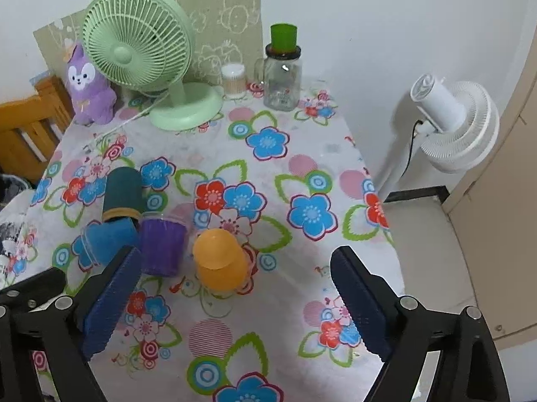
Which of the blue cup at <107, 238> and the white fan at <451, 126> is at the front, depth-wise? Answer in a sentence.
Of the two, the blue cup at <107, 238> and the white fan at <451, 126>, the one nearest the camera is the blue cup.
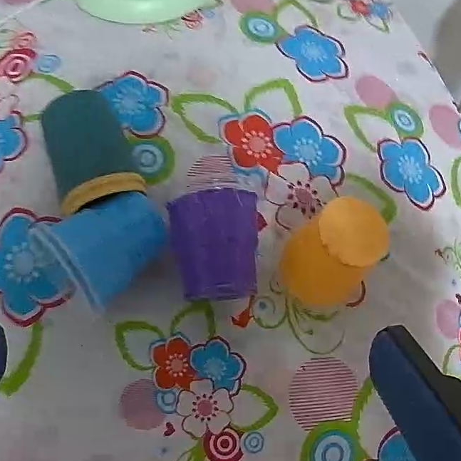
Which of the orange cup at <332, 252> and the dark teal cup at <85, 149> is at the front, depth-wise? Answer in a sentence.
Of the two, the orange cup at <332, 252> and the dark teal cup at <85, 149>, the one nearest the camera is the orange cup.
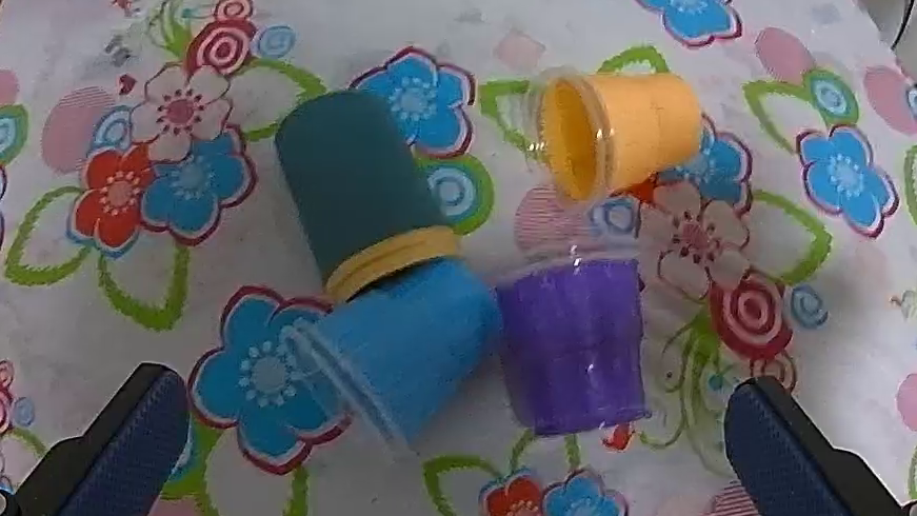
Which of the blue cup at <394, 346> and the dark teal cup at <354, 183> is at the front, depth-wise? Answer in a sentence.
Of the two, the blue cup at <394, 346> and the dark teal cup at <354, 183>, the one nearest the camera is the blue cup.
